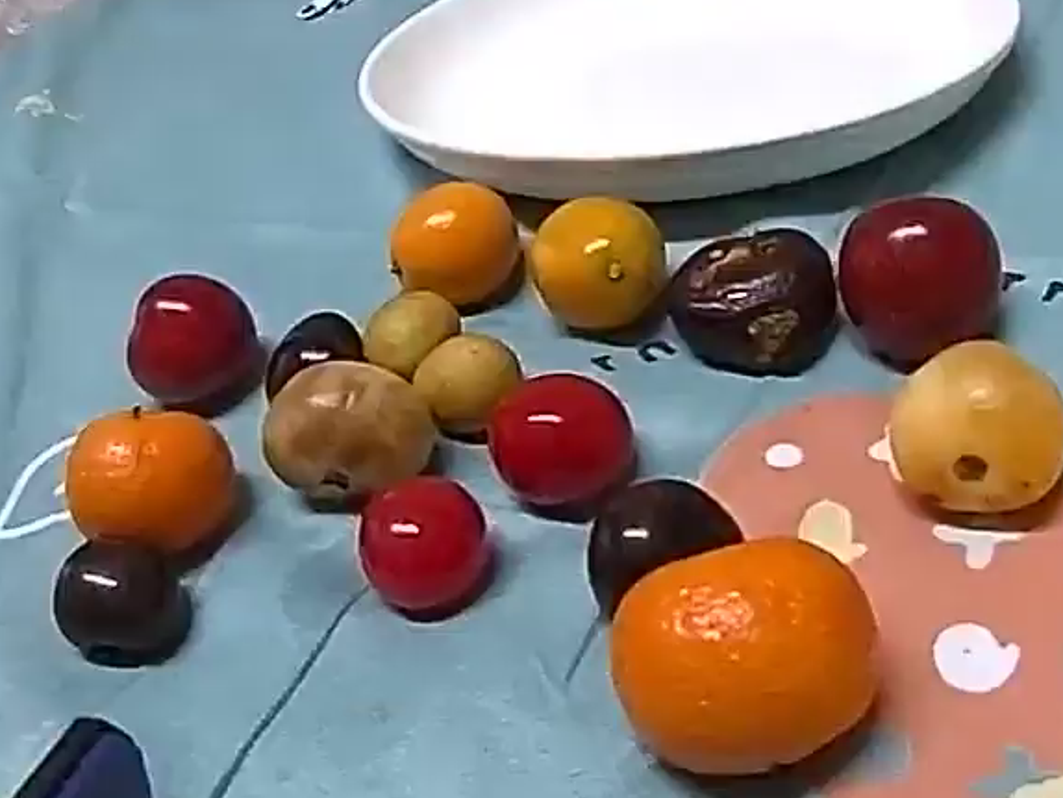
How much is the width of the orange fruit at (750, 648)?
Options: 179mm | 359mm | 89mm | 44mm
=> 44mm
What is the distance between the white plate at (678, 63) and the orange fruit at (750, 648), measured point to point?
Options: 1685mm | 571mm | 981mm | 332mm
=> 332mm
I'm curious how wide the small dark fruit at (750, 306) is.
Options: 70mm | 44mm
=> 44mm
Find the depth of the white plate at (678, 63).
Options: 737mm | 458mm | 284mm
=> 458mm
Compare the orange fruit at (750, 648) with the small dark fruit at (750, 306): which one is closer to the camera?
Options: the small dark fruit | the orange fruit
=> the orange fruit
